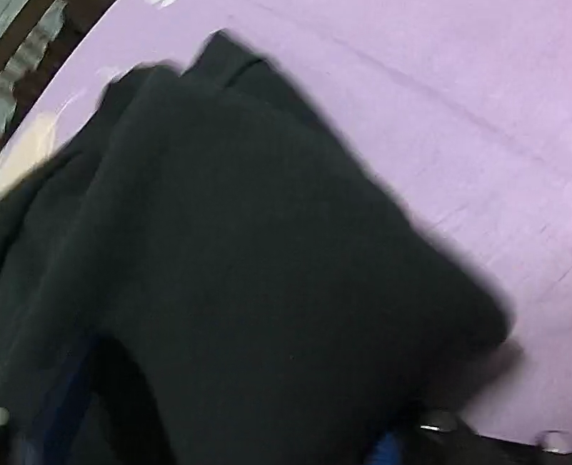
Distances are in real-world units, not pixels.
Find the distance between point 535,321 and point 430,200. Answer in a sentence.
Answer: Point 535,321 and point 430,200 sit about 4.9 cm from each other.
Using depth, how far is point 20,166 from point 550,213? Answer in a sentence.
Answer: A straight line from point 20,166 to point 550,213 would be 45.9 cm long.
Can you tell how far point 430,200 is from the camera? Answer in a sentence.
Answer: From where the picture was taken, point 430,200 is about 12.7 cm away.
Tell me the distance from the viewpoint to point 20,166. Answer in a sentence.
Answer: In camera coordinates, point 20,166 has a depth of 39.6 cm.
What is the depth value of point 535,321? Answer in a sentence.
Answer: The photo places point 535,321 at a depth of 9.5 cm.
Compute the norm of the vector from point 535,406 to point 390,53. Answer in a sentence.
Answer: Between point 535,406 and point 390,53, the distance is 13.8 cm.
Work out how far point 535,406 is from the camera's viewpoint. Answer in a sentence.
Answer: Point 535,406 sits 8.5 cm from the camera.
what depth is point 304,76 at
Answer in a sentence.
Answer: In this image, the depth of point 304,76 is roughly 19.0 cm.
